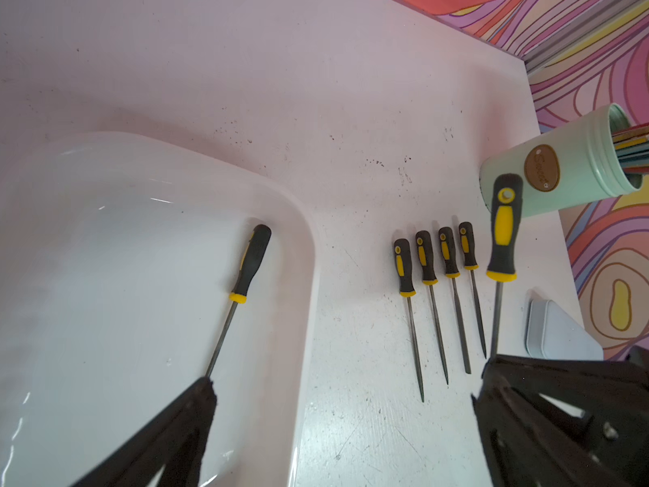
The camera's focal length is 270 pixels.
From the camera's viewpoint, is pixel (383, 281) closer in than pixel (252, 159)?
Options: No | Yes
No
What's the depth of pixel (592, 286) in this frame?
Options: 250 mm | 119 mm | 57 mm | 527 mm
527 mm
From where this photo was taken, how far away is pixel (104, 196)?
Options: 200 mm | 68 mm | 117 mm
200 mm
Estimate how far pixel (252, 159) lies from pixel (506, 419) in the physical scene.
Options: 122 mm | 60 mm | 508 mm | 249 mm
249 mm
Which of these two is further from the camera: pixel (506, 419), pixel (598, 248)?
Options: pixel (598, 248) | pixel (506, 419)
pixel (598, 248)
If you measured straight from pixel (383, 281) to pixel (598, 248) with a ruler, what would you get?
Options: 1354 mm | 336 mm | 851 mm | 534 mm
534 mm
